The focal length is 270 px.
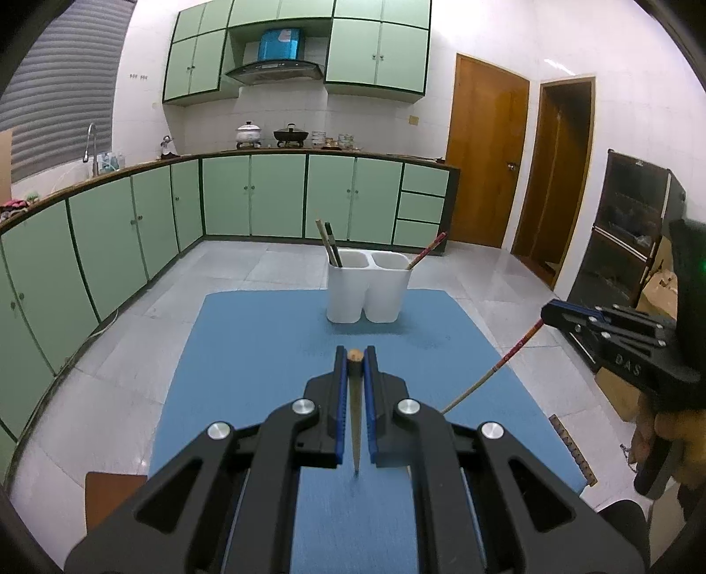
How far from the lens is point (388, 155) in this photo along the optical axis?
6.465 feet

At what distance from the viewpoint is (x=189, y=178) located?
69.45 inches

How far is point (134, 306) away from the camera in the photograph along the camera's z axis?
123.5 cm

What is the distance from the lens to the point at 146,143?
1.591 metres

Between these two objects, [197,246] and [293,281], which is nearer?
[293,281]

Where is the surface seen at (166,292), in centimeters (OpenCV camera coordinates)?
(-119.2, 1.7, 141.7)

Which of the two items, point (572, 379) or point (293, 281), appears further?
point (293, 281)

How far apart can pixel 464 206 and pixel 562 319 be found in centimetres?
280.8

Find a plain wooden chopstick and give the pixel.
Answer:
[354,423]

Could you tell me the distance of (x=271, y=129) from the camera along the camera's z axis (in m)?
2.209

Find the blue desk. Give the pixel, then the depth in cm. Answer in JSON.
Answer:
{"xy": [247, 336], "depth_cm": 45.4}

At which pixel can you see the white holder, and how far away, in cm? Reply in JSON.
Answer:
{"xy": [368, 287], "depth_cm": 49.2}

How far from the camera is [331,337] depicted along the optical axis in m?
0.481

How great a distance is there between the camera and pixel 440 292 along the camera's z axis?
672 millimetres

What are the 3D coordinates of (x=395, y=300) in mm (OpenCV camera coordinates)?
(76, 21, 509)

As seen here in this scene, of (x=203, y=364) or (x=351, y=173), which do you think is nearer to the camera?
(x=203, y=364)

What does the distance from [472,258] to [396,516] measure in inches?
99.12

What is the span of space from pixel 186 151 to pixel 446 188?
8.699 ft

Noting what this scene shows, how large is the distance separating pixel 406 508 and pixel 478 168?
2920 mm

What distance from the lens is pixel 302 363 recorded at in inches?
16.39
